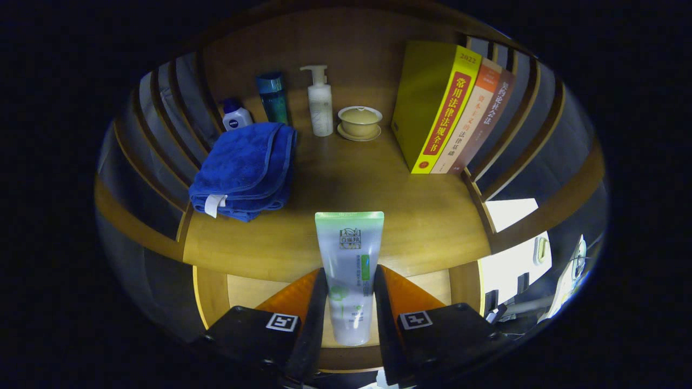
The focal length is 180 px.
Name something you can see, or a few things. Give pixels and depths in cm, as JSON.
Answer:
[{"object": "white green-capped tube", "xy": [348, 269], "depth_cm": 11.6}]

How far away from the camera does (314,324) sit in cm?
6.3

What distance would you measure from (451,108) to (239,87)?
380mm

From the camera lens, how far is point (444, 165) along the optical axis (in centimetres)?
27.6

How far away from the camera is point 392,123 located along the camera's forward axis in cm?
35.4

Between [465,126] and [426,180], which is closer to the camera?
[465,126]

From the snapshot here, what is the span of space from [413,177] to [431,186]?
35 mm

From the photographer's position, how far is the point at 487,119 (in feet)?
0.572

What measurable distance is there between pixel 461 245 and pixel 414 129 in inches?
8.64

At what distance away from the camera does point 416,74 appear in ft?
0.630

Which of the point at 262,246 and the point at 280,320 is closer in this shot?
the point at 280,320

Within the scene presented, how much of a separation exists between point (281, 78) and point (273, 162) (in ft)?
0.602

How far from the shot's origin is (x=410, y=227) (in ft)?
0.780

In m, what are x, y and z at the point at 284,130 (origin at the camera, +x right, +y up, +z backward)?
(-0.107, 0.131, -0.250)

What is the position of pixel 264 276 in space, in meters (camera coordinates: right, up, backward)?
(-0.112, -0.112, -0.190)

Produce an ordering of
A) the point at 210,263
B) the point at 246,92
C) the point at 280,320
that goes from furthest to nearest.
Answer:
the point at 246,92 > the point at 210,263 > the point at 280,320

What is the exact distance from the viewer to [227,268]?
0.191 meters

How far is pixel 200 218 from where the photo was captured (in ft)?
0.750
